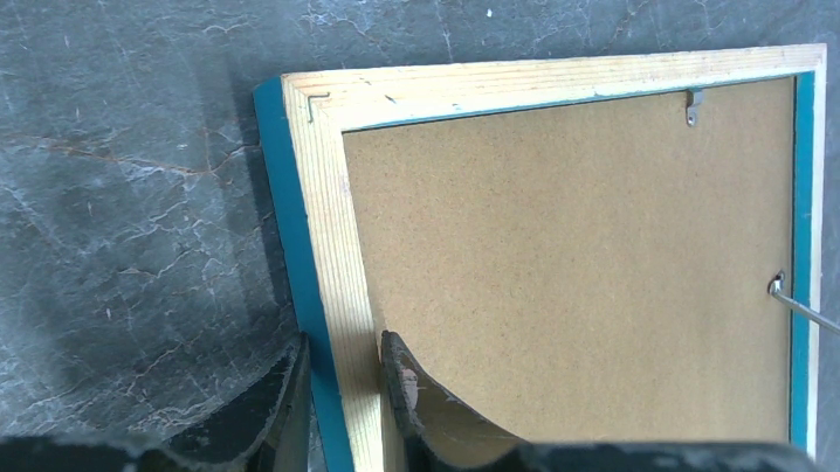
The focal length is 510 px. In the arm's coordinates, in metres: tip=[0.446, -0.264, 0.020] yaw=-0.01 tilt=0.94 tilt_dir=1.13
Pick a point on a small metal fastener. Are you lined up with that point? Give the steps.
Small metal fastener: at (696, 94)
Spot straight below the gripper: (345, 344)
Offset right in the picture ~ 0.184 m
Offset up in the picture ~ 0.099 m
Picture right, in the arm's axes = (cos(yaw), sin(yaw)) = (cos(-0.01), sin(-0.01)) = (1.000, -0.010)
Picture up, in the arm's axes = (-sin(yaw), cos(yaw)) = (0.010, 1.000)
Move = offset right * picture right + offset up * picture up = 0.184 * (1.000, -0.010) + 0.099 * (0.010, 1.000) = (0.185, 0.097) m
New position = tip + move = (0.446, -0.264) + (0.185, 0.097) = (0.631, -0.167) m
Distance to move = sqrt(0.185**2 + 0.097**2) = 0.209 m
Lined up (within 0.02 m)? 0.209 >= 0.02, so no
